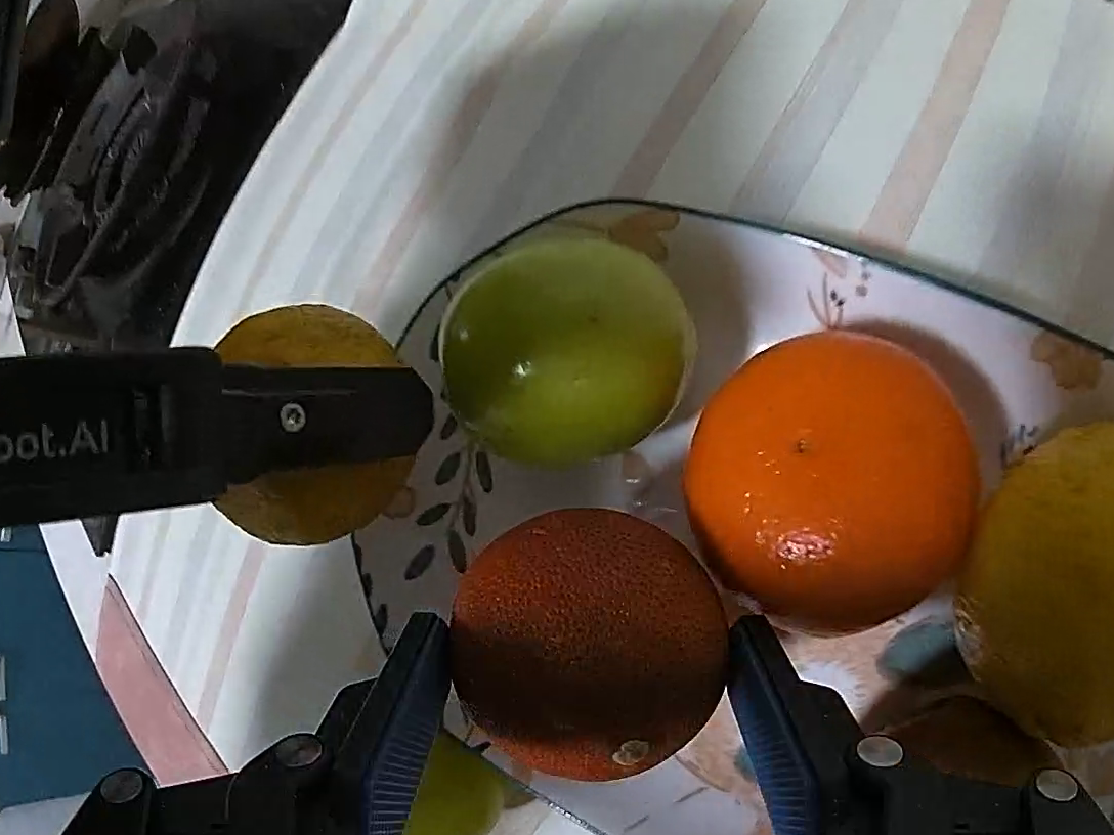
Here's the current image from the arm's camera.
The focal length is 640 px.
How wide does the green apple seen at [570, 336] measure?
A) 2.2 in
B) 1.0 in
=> A
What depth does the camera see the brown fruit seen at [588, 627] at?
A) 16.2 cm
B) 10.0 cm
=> B
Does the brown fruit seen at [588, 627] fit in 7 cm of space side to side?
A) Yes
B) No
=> A
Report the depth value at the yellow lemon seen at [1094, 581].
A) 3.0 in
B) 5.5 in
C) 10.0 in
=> A
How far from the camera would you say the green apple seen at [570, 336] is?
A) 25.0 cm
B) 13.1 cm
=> B
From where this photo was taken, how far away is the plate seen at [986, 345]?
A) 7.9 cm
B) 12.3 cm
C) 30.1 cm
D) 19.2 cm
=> B
